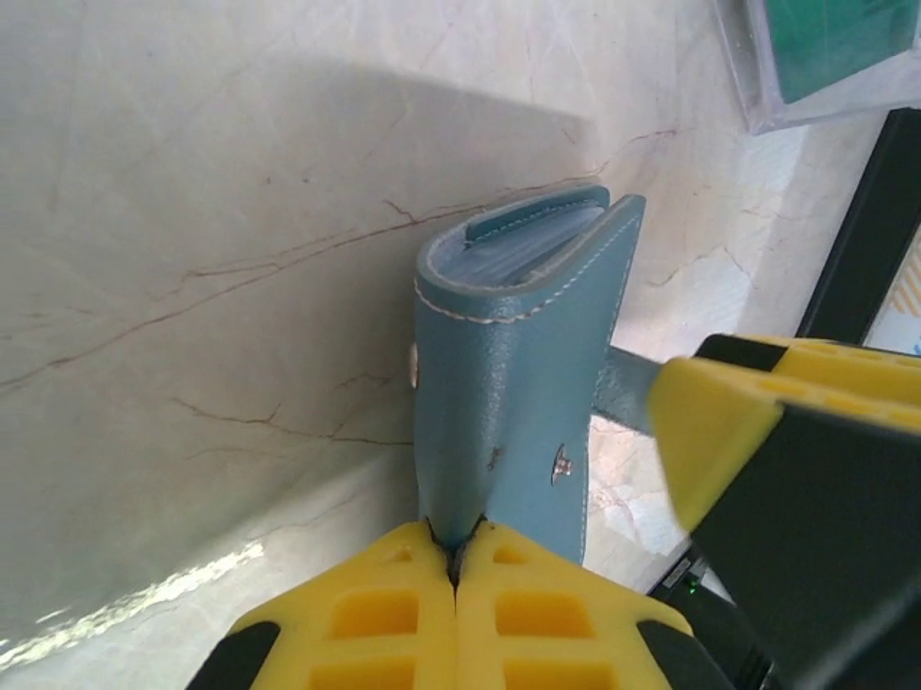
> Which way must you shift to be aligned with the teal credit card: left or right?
right
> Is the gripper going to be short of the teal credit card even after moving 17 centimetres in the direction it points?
no
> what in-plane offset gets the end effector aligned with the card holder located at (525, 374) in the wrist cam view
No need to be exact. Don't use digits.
right: one centimetre / up: three centimetres
